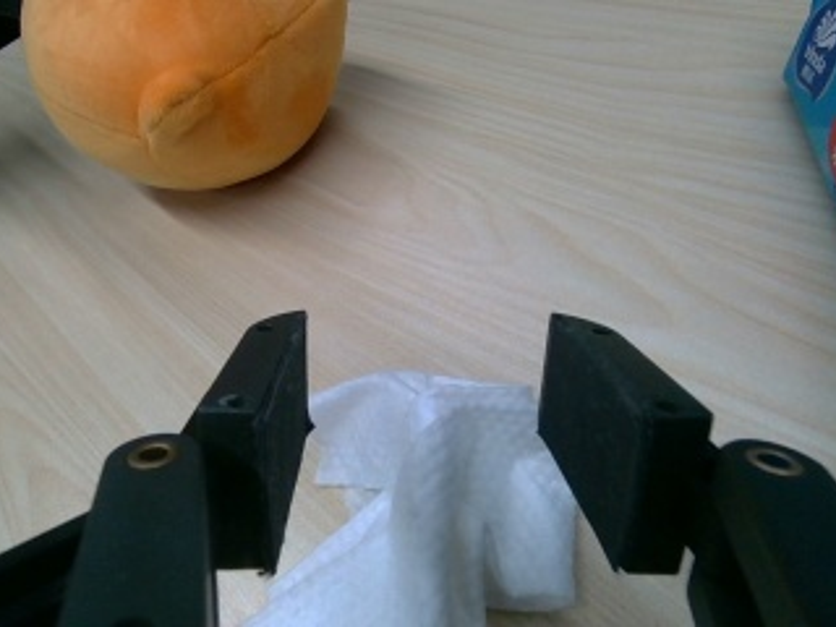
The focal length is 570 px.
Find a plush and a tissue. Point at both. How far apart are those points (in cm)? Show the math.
Plush: pixel (184, 84), depth ~ 20.1 cm
Tissue: pixel (453, 547), depth ~ 13.1 cm
Gap across the image ~ 16.0 cm
Depth gap = 20.1 - 13.1 = 7.0 cm
Straight-line distance = sqrt(gap across the image**2 + depth gap**2) = sqrt(16.0**2 + 7.0**2) = 17.5 cm
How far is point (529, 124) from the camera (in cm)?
24.2
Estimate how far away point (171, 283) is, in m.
0.242
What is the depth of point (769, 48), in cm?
23.0
